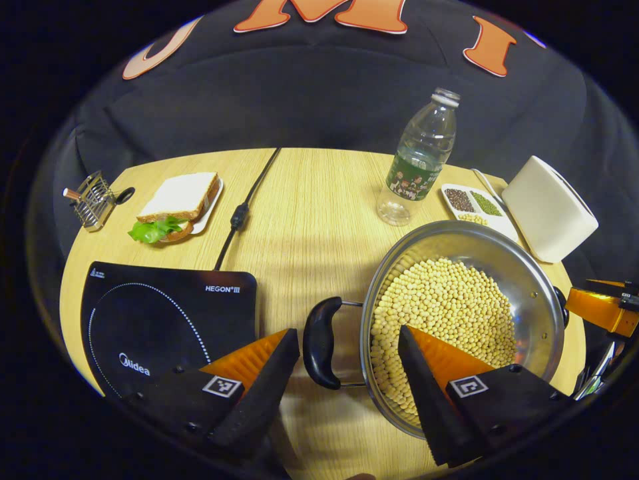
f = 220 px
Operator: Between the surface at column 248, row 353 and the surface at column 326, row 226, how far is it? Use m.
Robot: 0.194 metres.
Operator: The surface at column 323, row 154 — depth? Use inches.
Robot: 15.2 inches.
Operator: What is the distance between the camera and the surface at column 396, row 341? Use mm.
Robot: 160 millimetres.
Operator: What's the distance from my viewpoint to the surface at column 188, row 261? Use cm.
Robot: 21.9 centimetres.
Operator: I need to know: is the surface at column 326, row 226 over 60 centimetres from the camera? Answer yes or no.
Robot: No.
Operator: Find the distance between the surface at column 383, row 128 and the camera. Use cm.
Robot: 40.9 centimetres.
